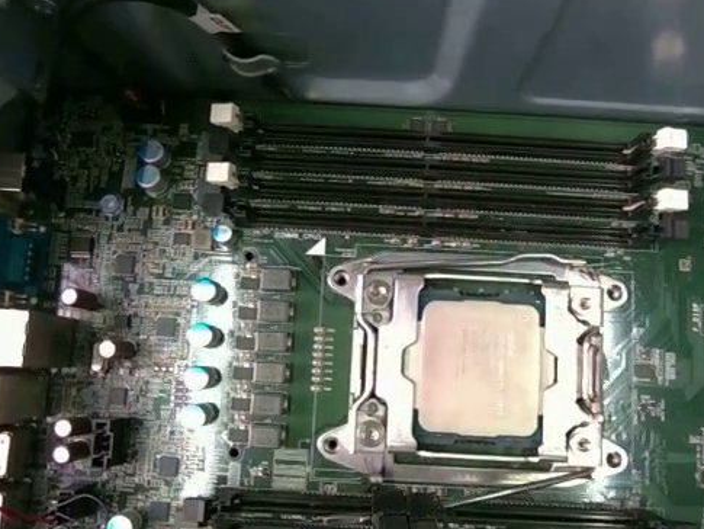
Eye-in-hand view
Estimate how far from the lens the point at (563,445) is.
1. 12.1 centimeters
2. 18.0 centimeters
2
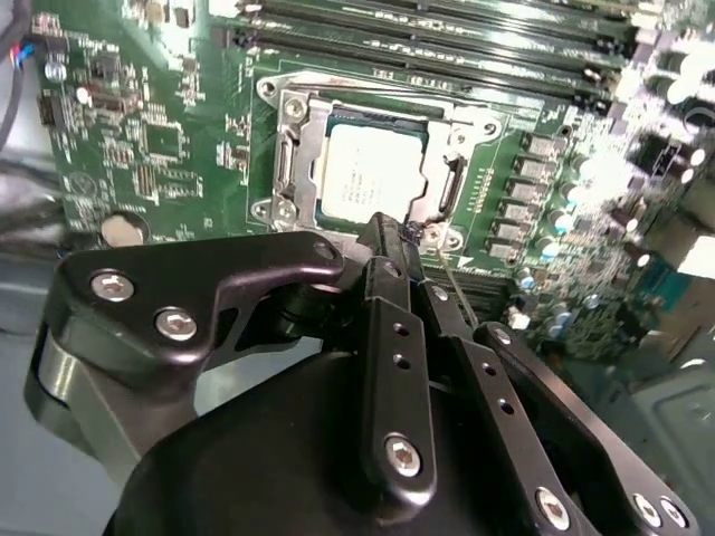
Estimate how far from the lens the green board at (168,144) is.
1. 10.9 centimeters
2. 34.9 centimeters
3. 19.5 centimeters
3
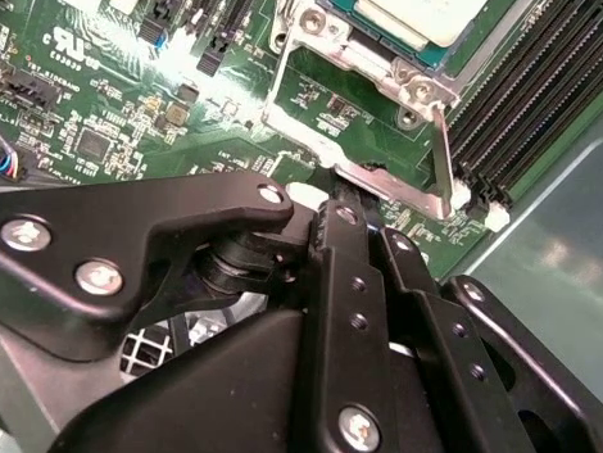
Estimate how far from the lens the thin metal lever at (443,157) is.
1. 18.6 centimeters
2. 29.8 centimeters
1
